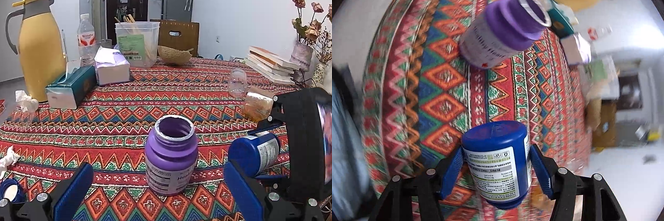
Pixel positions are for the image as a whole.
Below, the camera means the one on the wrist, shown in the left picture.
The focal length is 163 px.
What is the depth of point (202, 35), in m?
2.35
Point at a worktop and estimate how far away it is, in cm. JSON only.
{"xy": [117, 129], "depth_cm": 31.0}
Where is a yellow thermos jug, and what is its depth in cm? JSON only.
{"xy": [39, 45], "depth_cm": 30.2}
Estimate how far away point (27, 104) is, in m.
0.33
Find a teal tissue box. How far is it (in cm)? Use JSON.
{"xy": [70, 90], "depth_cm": 32.9}
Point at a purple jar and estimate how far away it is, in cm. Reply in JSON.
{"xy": [172, 154], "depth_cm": 15.9}
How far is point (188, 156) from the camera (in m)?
0.16
